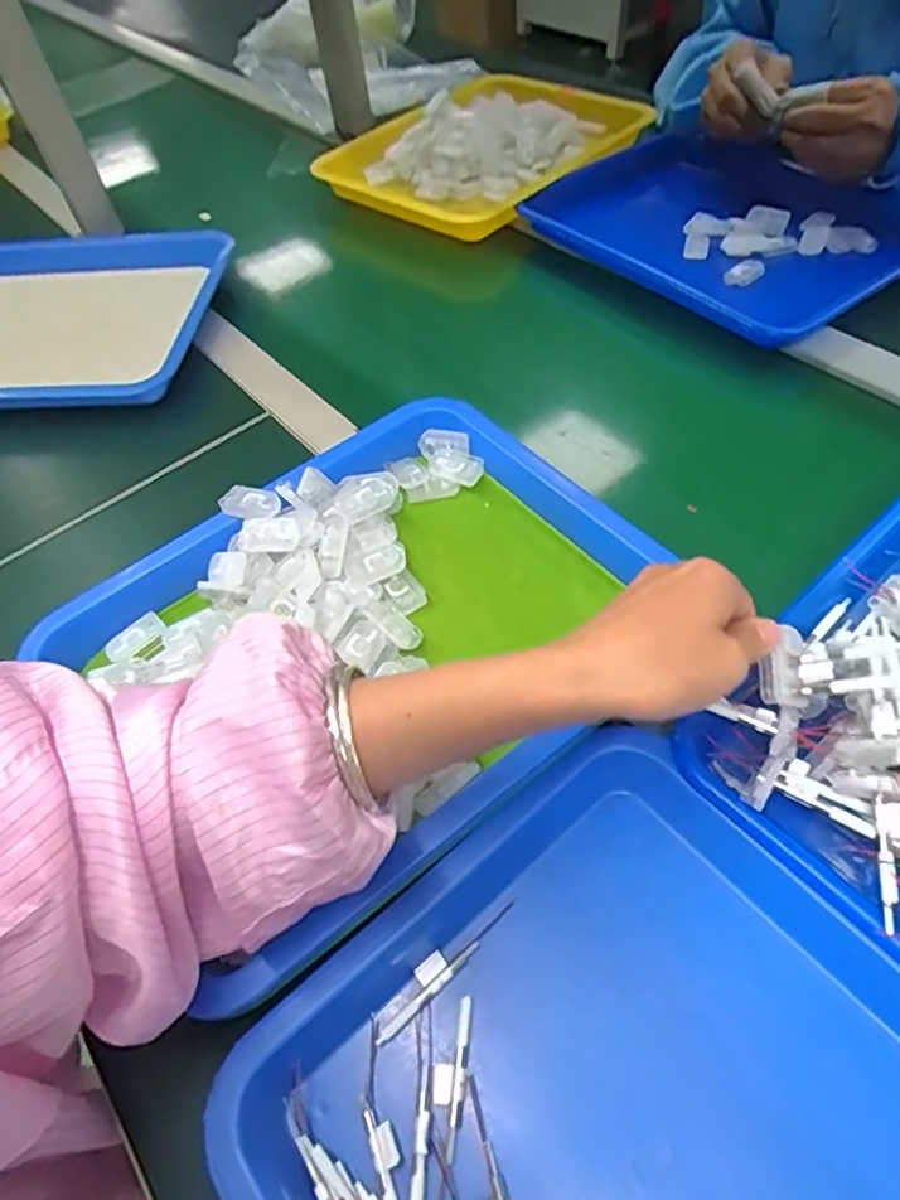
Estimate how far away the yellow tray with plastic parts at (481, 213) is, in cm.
81.9
